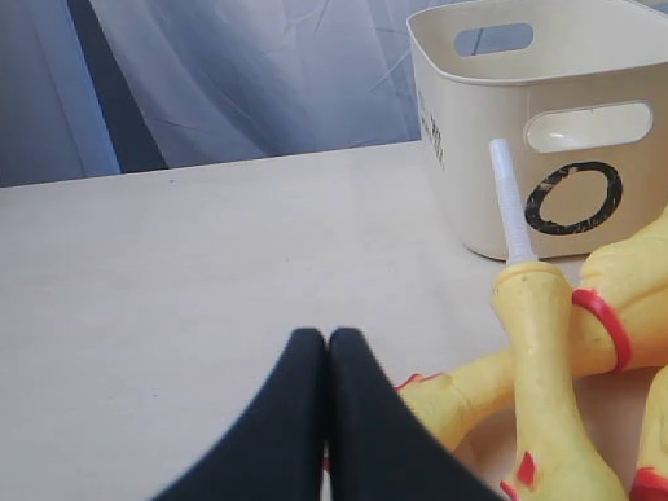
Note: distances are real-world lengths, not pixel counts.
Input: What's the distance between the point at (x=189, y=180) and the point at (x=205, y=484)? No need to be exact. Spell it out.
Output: Six hundred twenty-two millimetres.
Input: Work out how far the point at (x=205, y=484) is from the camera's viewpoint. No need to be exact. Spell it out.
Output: Seventy millimetres.
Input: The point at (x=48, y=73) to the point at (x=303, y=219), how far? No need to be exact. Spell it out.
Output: Six hundred ninety-two millimetres.
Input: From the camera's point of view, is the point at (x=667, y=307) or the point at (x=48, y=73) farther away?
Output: The point at (x=48, y=73).
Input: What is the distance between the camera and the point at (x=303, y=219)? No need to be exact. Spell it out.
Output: Five hundred sixty-nine millimetres.
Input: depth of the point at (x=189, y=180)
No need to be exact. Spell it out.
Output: Six hundred sixty-eight millimetres.
